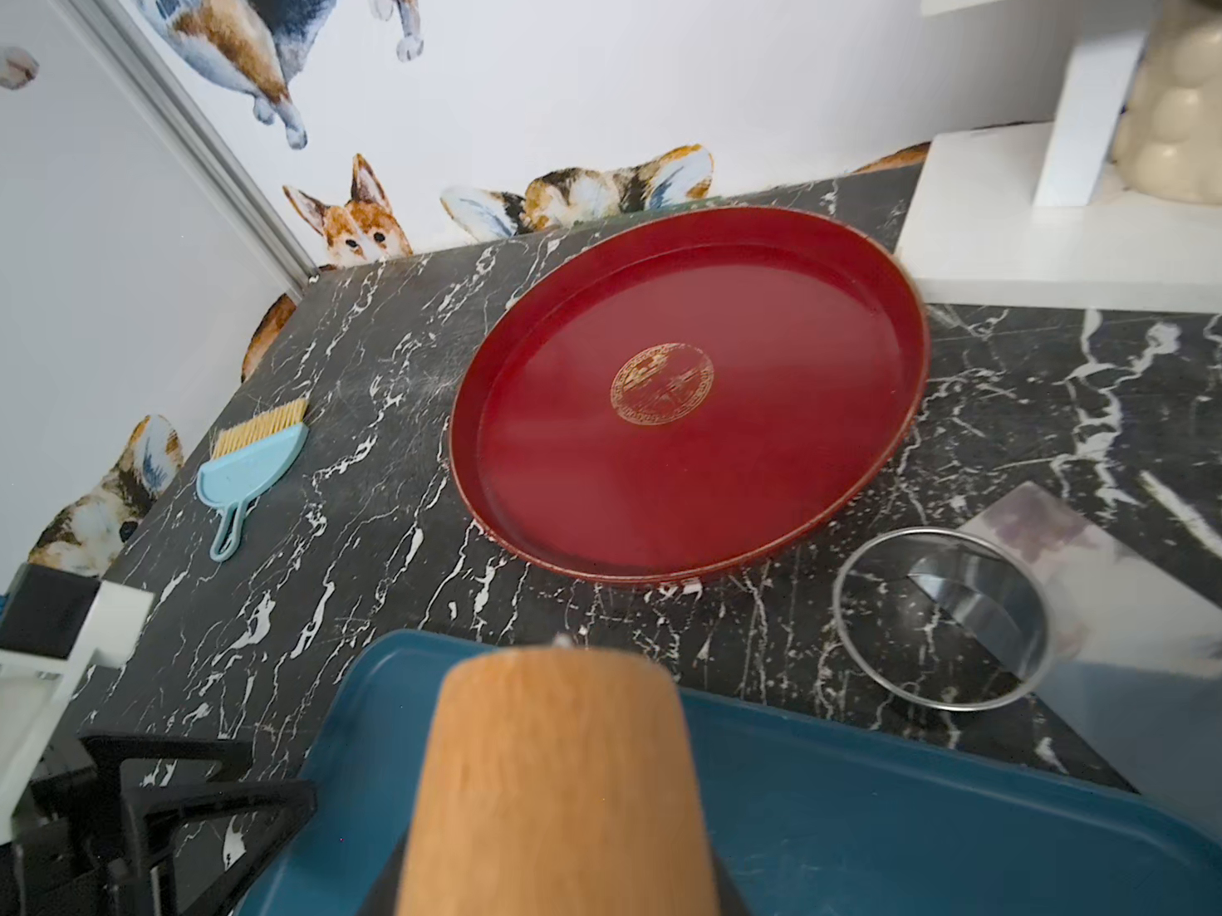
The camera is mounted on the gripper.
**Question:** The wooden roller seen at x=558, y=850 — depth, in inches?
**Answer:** approx. 2.5 inches

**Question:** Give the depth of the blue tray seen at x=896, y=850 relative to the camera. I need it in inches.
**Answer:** approx. 8.1 inches

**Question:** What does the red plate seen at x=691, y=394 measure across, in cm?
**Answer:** approx. 29.8 centimetres

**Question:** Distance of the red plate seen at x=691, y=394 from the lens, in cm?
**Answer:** approx. 37.1 centimetres

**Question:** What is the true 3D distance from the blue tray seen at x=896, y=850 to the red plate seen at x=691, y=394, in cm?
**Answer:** approx. 24.6 centimetres

